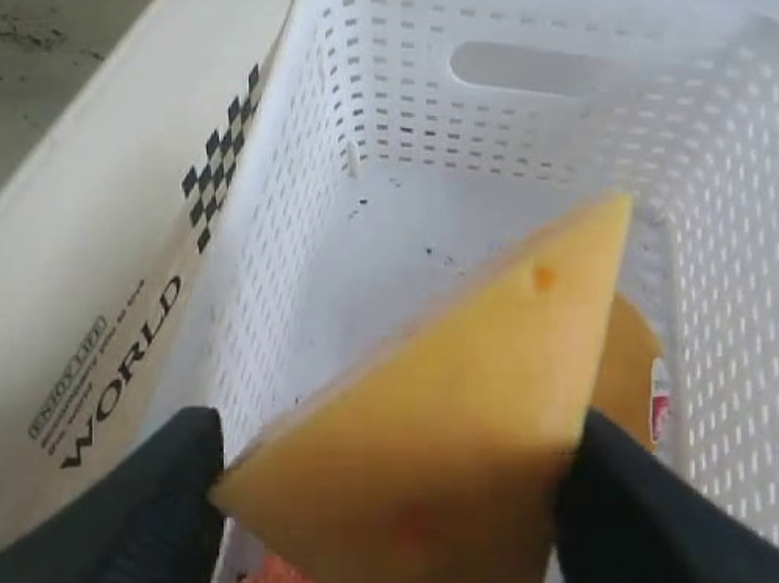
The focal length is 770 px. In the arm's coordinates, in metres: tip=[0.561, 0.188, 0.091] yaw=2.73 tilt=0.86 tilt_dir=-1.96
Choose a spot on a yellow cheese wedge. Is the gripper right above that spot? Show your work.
Yellow cheese wedge: at (452, 435)
Where the gripper would land: (396, 465)
Offset right in the picture ≈ 0.007 m
Offset up in the picture ≈ -0.001 m
Picture right, in the arm's axes = (cos(yaw), sin(yaw)) = (cos(2.73), sin(2.73)) = (-0.916, 0.400)
Picture up, in the arm's axes = (-sin(yaw), cos(yaw)) = (-0.400, -0.916)
Move = offset right × picture right + offset up × picture up = 0.007 × (-0.916, 0.400) + (-0.001) × (-0.400, -0.916) = (-0.006, 0.004) m
New position = tip + move = (0.561, 0.188) + (-0.006, 0.004) = (0.555, 0.192) m
Distance to move = √((-0.006)² + 0.004²) = 0.007 m
Lined up (within 0.02 m)? 0.007 < 0.02, so yes
